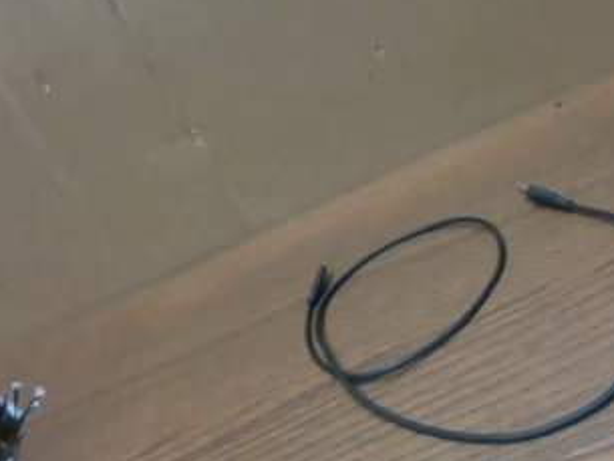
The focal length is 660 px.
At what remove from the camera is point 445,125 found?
60.9cm

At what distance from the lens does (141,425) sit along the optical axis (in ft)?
1.586

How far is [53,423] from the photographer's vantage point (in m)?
0.555

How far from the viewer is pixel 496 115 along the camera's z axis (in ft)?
1.975

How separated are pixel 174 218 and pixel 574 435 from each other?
1.531 ft

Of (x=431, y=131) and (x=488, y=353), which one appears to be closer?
(x=488, y=353)

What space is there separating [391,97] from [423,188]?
0.097 m

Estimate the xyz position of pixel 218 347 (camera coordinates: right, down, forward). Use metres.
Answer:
(-0.067, 0.090, 0.520)

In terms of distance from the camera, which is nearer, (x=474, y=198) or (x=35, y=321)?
(x=474, y=198)

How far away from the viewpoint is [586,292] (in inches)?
14.28

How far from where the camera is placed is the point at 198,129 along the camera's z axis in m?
0.626

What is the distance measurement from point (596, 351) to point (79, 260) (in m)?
0.535

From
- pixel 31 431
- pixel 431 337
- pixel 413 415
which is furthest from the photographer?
pixel 31 431

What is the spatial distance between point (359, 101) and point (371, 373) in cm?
29.2

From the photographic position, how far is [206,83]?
60.5cm

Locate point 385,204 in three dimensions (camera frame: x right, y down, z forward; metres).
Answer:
(0.071, -0.024, 0.581)

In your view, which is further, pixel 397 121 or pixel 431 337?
pixel 397 121

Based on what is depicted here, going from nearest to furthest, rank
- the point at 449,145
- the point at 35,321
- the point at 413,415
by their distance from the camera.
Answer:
the point at 413,415 < the point at 449,145 < the point at 35,321

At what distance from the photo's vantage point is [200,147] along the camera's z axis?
2.080ft

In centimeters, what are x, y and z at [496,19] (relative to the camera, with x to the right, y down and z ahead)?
(16.9, -18.8, 56.1)

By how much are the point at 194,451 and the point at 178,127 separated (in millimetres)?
314

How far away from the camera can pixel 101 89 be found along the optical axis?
61.2 centimetres

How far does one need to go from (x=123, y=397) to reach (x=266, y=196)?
231mm
